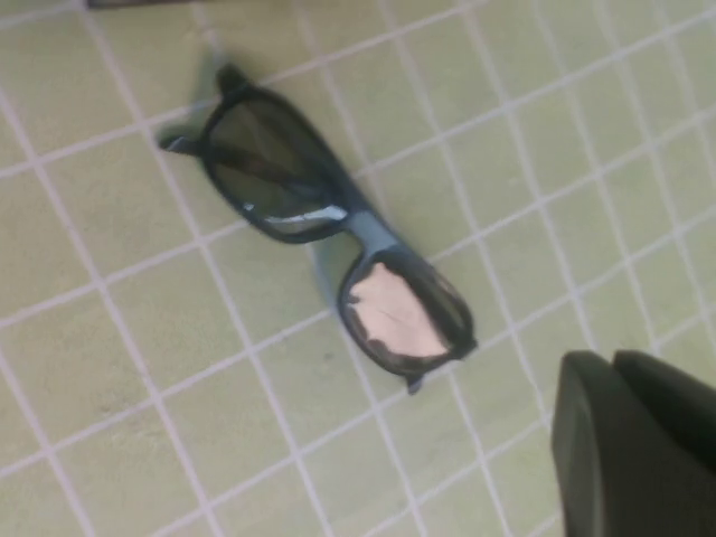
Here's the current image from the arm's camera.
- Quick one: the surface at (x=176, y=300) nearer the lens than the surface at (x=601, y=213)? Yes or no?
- Yes.
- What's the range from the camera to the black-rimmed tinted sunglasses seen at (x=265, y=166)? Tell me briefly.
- Somewhere near 26.8 cm.
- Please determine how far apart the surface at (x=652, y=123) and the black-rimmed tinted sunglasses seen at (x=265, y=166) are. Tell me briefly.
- About 21.9 cm.
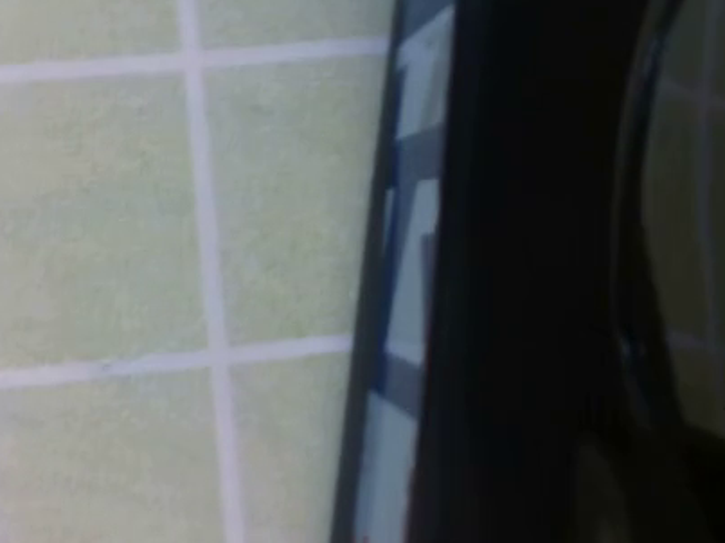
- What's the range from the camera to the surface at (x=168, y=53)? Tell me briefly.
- Somewhere near 17.0 cm.
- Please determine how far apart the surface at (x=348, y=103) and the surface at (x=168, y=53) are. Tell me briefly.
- About 2.9 cm.
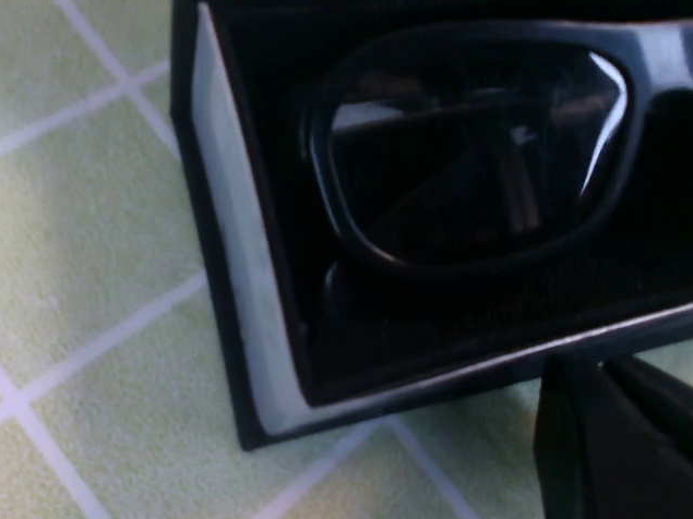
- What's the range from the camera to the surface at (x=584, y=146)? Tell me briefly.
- Somewhere near 11.7 cm.
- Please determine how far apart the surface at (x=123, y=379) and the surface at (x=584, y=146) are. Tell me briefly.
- About 9.4 cm.
